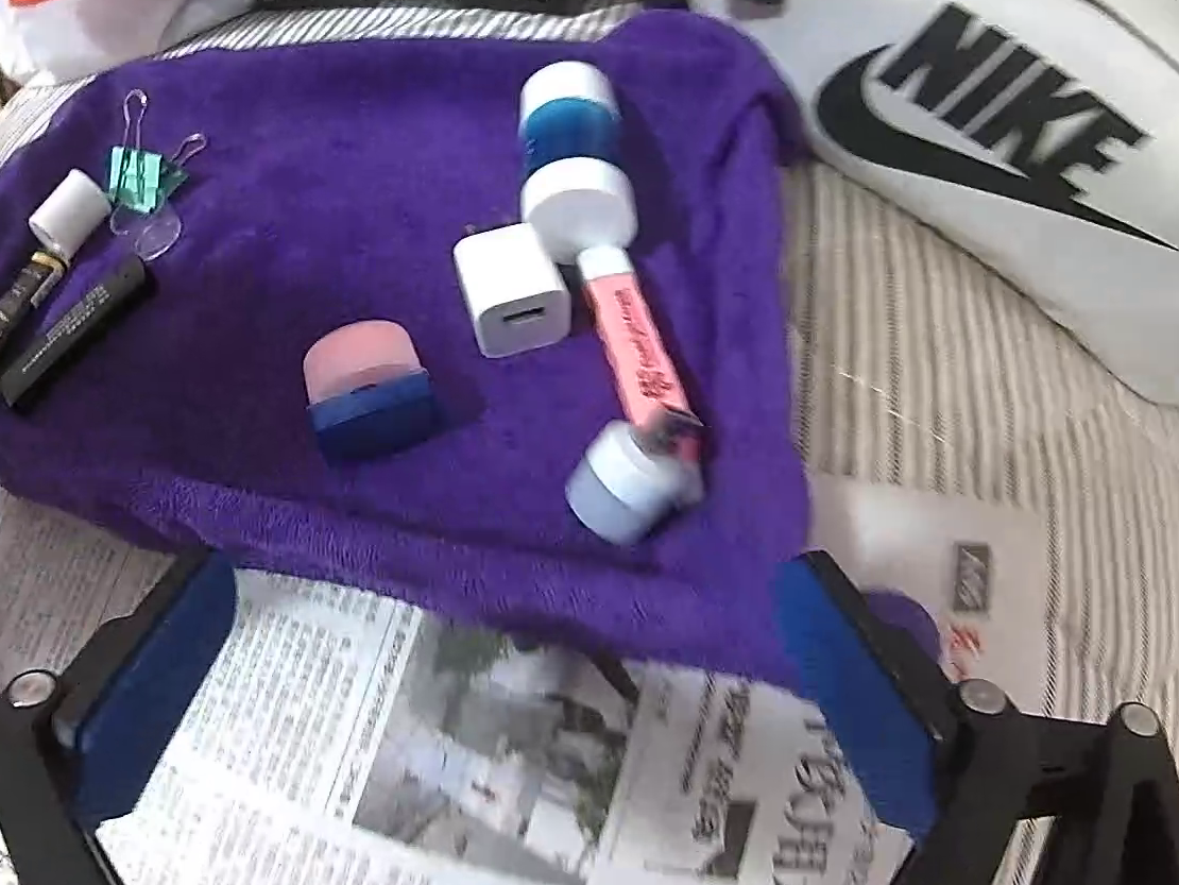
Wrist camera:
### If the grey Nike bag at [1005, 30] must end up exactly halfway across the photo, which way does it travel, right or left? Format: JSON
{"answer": "left"}

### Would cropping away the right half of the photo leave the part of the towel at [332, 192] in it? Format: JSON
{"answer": "yes"}

